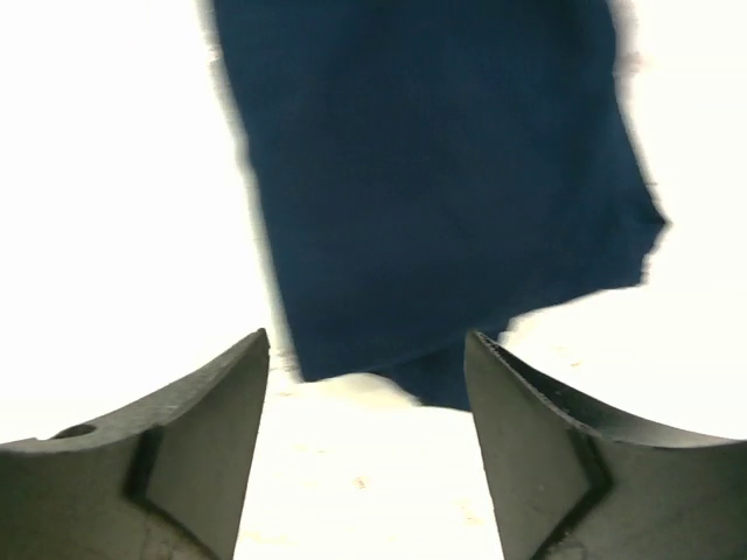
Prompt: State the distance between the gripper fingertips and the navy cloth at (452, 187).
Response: It's 10.7 cm.

